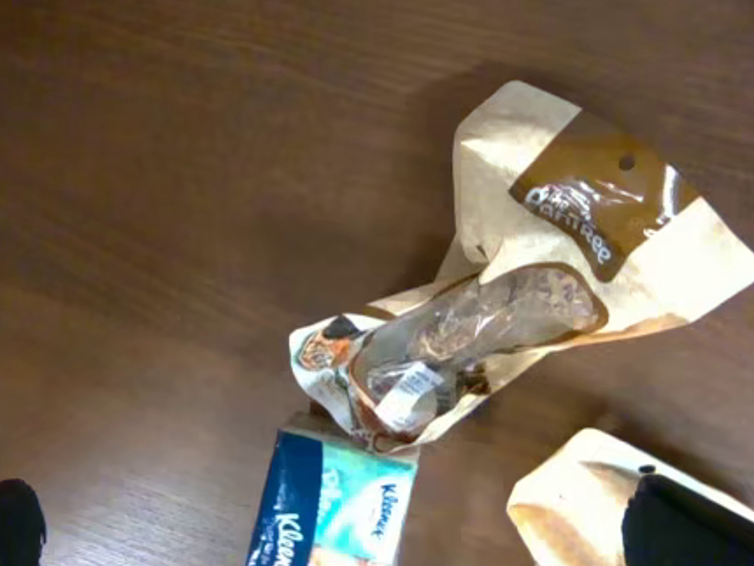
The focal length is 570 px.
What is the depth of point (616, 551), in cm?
27.5
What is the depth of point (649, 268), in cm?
27.9
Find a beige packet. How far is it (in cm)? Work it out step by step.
Pixel: (600, 256)
Endpoints: (360, 438), (655, 156)
Size in the image = sqrt((655 - 360)^2 + (438 - 156)^2) = 408 px
Physical size: about 19.8 cm
Depth = focal length * physical size / size in the image = 570 * 19.8 / 408 = 27.7 cm
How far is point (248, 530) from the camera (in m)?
0.354
